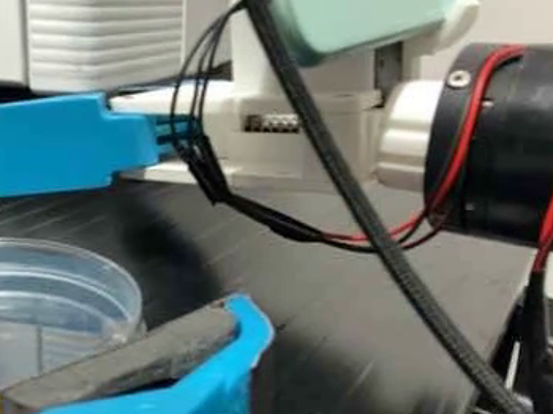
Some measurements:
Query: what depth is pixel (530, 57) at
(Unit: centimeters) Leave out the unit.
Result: 19.9
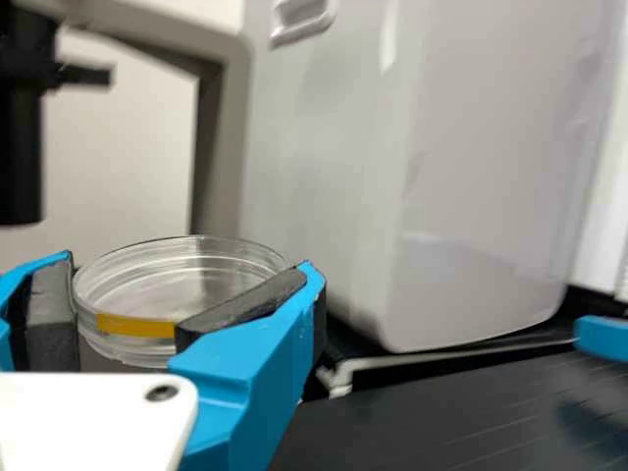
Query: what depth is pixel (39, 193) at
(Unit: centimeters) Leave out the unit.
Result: 21.4
